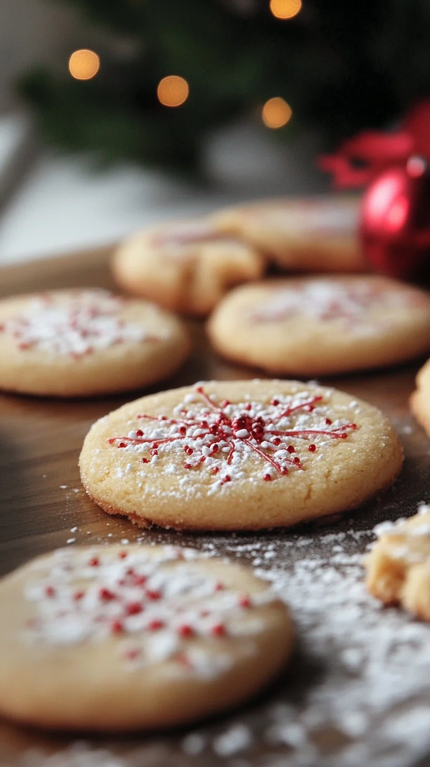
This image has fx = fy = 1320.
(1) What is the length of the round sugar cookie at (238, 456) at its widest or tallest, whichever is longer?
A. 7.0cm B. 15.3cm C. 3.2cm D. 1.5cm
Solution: A
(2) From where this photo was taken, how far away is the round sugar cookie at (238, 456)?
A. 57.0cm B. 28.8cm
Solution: B
